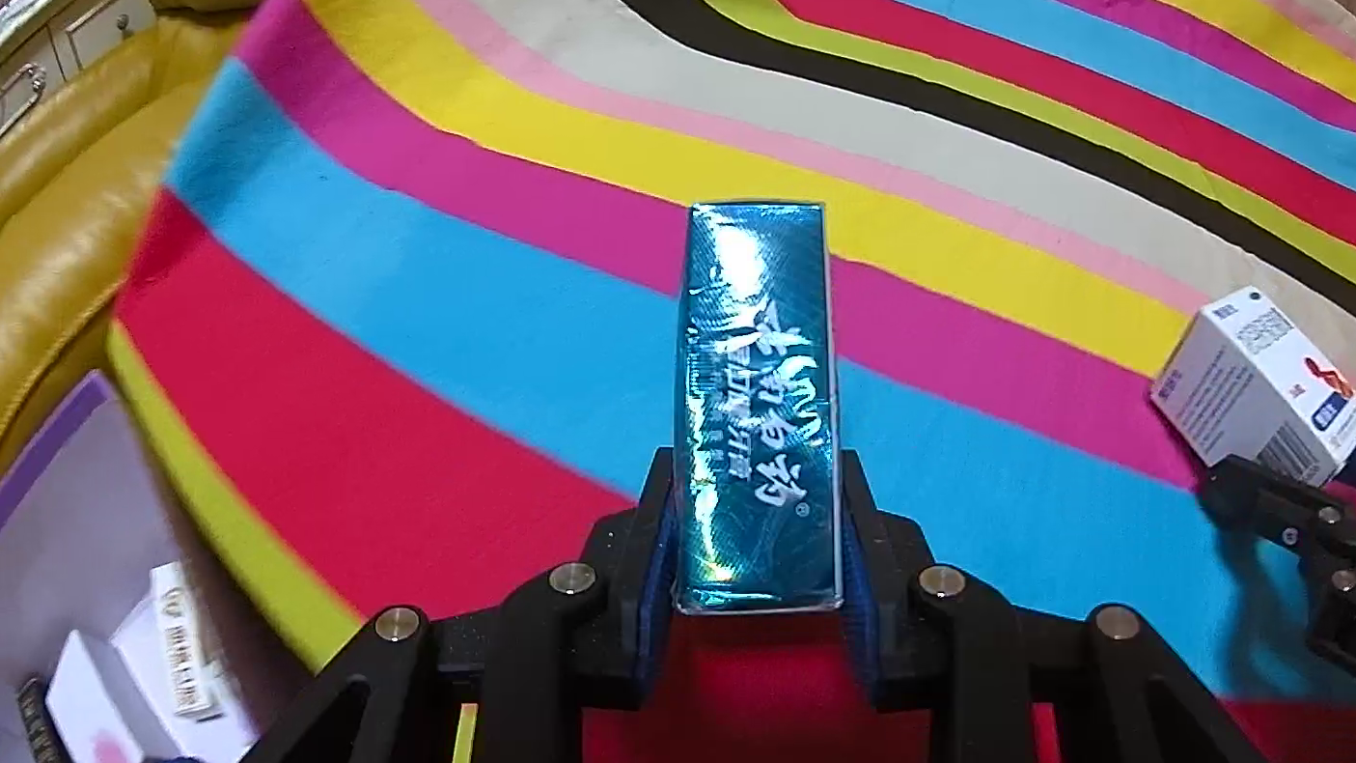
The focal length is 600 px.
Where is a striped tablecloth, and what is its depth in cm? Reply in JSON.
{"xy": [860, 49], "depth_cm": 33.5}
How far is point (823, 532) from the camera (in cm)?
9.4
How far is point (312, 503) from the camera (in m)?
0.12
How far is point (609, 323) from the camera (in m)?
0.18
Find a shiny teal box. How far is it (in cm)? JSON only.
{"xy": [759, 407], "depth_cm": 10.2}
